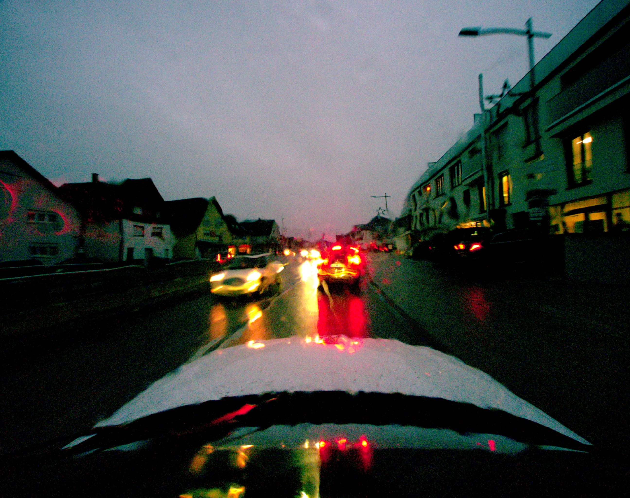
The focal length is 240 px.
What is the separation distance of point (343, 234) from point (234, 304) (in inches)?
183

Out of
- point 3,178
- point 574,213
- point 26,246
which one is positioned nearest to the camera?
point 574,213

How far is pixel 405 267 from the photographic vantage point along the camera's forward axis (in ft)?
47.8

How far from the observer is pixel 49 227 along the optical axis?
2125 cm

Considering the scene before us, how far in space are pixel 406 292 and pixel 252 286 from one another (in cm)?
518

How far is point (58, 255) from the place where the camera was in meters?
21.9

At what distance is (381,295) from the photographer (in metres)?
7.56

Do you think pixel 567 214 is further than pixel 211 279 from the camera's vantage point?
Yes

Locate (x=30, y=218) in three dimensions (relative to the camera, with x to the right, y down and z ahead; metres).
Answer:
(-24.71, -2.42, 20.20)

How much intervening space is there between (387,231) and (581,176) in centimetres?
2174

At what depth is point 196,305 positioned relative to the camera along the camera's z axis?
693cm

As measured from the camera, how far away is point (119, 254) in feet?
96.3

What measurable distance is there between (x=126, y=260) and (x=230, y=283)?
102 feet

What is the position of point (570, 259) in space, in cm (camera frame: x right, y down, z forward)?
(794, 38, 747)

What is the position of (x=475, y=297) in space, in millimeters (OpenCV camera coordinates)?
(4192, 1325, 6323)

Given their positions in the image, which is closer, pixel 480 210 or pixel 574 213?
pixel 574 213

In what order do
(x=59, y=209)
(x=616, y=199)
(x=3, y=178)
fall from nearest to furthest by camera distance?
(x=616, y=199) → (x=3, y=178) → (x=59, y=209)

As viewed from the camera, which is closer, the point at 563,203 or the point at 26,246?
the point at 563,203

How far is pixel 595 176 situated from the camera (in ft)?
33.9

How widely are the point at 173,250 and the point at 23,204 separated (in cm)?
2320

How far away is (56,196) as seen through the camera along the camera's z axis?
21.8m

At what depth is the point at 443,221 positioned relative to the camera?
1049 inches

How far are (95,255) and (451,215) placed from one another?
139 feet
